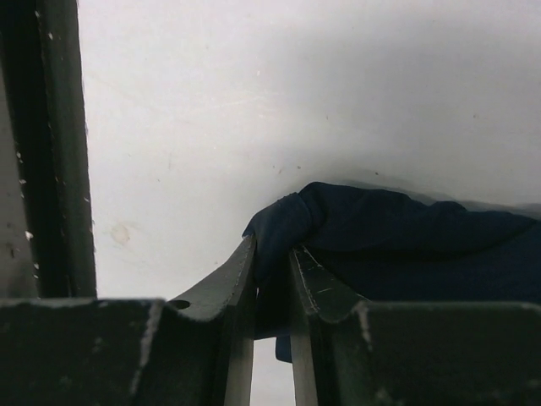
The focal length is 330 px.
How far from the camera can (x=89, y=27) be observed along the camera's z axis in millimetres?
135

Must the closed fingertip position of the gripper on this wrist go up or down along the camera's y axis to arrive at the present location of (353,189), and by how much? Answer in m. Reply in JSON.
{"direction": "up", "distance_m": 0.024}

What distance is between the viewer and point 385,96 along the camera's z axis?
13.0 centimetres

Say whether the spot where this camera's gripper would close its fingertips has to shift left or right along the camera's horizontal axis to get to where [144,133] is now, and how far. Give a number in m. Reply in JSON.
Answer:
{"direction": "left", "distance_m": 0.058}

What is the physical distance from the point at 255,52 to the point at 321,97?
0.104 ft

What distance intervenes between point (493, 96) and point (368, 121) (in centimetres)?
4.7

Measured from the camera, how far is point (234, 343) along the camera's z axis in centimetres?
7.0

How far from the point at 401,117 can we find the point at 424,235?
48 millimetres

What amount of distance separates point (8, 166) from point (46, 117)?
31 millimetres

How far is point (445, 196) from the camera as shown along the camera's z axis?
0.143 m

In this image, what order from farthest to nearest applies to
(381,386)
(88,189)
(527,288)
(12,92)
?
(88,189) > (12,92) > (527,288) > (381,386)

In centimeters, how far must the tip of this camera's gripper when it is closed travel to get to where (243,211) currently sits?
2.1

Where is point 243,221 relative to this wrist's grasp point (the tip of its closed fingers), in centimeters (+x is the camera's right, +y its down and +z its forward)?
(-1.4, -0.9, 1.1)

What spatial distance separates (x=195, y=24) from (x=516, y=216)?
15.3cm

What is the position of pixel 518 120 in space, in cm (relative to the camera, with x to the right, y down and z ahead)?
(9.5, -3.3, 12.7)

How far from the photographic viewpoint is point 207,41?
13.1 centimetres

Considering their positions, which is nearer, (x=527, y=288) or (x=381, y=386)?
(x=381, y=386)

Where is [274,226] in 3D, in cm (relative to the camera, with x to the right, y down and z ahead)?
(0.0, 0.8, 13.2)

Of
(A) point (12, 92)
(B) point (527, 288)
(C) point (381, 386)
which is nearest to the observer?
(C) point (381, 386)

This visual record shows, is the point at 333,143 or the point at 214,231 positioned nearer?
the point at 333,143

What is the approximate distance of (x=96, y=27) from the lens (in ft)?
0.442

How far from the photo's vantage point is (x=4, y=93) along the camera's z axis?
15.0cm

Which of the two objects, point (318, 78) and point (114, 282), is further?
point (114, 282)

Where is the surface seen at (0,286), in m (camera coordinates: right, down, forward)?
(-0.165, 0.049, 0.197)

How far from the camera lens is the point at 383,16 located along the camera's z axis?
120mm

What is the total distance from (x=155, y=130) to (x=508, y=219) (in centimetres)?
15.6

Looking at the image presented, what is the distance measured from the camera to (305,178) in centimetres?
14.8
